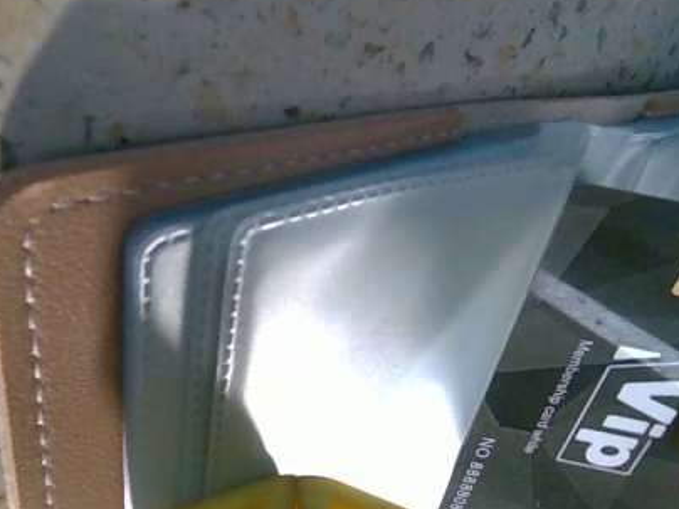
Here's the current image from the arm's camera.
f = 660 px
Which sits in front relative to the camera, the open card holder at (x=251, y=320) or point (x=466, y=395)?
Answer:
The open card holder at (x=251, y=320).
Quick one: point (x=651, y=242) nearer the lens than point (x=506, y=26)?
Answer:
No.
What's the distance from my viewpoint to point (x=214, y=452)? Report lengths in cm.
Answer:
7.7 cm.
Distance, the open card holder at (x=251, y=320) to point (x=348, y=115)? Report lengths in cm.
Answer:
2.5 cm.
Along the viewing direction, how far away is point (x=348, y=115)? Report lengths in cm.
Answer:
7.4 cm.
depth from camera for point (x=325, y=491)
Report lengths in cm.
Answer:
8.2 cm.
